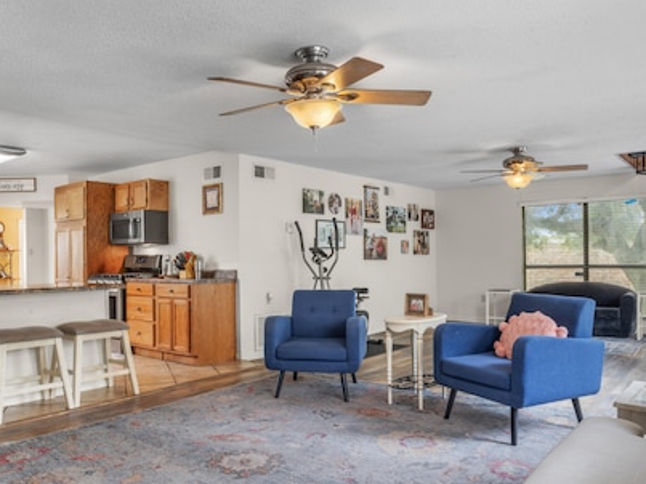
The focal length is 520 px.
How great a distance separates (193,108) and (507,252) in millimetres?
6437

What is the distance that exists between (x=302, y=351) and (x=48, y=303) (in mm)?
2187

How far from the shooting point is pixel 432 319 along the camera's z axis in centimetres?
418

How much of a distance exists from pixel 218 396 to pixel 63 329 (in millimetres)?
1384

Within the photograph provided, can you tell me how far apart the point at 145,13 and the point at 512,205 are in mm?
7518

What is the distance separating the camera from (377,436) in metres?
3.30

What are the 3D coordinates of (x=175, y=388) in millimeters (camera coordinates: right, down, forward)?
(-1320, 1311, 4445)

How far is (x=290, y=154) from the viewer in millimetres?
6011

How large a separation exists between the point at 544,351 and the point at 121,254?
565 centimetres

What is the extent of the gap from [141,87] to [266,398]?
8.47 feet

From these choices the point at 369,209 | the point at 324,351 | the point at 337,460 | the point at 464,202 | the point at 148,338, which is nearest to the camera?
the point at 337,460

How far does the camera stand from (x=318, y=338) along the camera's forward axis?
4588 millimetres

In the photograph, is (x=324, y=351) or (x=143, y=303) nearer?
(x=324, y=351)

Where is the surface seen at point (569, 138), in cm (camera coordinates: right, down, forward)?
(251, -105, 561)

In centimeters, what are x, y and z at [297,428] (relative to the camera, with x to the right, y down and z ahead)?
(-18, 126, 342)

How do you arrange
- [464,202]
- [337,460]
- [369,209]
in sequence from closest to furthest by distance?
[337,460]
[369,209]
[464,202]

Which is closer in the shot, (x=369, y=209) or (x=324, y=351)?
(x=324, y=351)

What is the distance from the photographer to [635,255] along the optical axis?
26.1ft

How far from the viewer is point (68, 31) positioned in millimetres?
2677

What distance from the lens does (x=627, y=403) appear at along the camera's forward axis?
8.49 ft

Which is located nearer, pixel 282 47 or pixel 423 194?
pixel 282 47

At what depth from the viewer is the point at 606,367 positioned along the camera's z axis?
218 inches

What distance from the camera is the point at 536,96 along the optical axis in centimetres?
414
